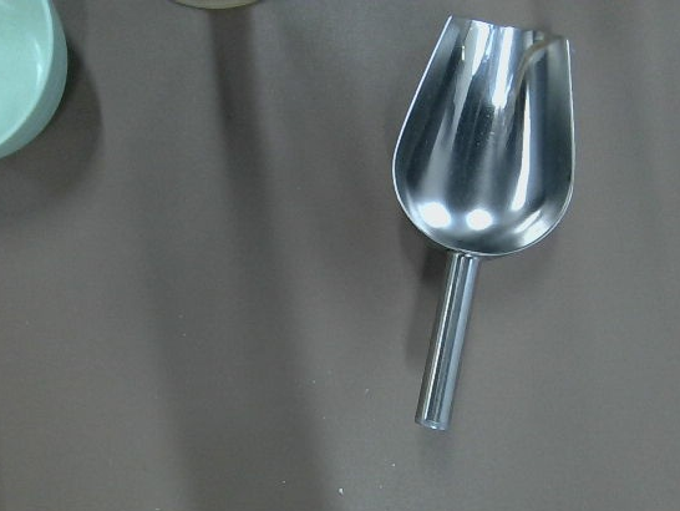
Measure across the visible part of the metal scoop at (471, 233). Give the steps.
Physical size ≈ 23.3 cm
Endpoints: (436, 429), (509, 27)
Size in pixels = √((509 − 436)² + (429 − 27)²) = 409 px
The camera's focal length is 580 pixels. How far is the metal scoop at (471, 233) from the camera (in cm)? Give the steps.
Depth = focal length × physical size ÷ size in pixels = 580 × 23.3 ÷ 409 = 33.0 cm
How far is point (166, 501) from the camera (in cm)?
37.0
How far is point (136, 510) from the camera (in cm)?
37.2
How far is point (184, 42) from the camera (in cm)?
36.0
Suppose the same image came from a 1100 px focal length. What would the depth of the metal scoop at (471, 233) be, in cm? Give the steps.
Depth = focal length × physical size ÷ size in pixels = 1100 × 23.3 ÷ 409 = 62.7 cm
